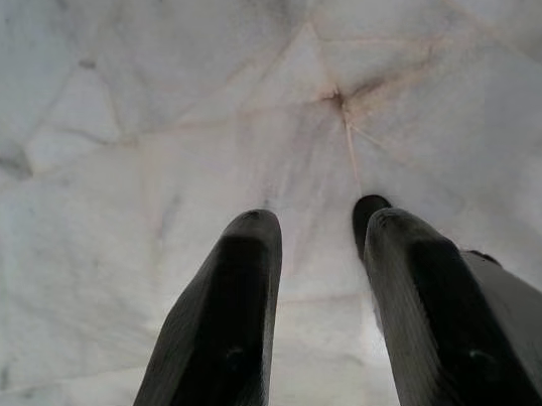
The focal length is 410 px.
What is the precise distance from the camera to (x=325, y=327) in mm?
670

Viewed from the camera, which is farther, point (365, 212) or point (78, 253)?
point (78, 253)

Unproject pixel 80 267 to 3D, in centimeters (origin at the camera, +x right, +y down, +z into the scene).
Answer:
(-35.8, 12.1, 79.2)

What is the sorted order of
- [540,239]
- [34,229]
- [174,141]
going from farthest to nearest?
[34,229] → [174,141] → [540,239]

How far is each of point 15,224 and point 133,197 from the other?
0.272 metres

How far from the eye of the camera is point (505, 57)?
1.981 feet

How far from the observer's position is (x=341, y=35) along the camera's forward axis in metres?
0.658

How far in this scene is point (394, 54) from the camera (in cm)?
63.9

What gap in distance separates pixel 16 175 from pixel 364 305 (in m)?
0.711

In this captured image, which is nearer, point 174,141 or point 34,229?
point 174,141

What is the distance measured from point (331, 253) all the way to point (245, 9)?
43.8 centimetres

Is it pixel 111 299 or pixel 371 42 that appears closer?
pixel 371 42

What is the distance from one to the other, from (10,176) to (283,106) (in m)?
0.571

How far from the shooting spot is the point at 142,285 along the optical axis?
756mm

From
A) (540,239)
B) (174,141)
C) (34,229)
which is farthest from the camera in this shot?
(34,229)

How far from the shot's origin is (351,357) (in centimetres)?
66.2

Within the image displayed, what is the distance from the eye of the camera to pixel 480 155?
0.612m

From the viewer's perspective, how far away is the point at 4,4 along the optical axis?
34.03 inches

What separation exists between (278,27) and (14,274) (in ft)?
2.277

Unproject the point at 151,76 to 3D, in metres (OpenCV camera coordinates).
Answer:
(-0.213, -0.228, 0.739)

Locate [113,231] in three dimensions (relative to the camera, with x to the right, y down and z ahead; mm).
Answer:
(-288, 51, 768)

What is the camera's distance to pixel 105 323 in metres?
0.781

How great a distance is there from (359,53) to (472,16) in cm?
18.4
